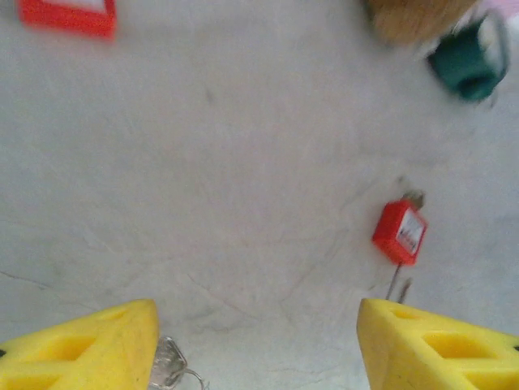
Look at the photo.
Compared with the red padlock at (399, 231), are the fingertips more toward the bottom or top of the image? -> bottom
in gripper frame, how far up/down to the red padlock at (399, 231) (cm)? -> down by 7.2
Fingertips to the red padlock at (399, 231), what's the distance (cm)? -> 21.4
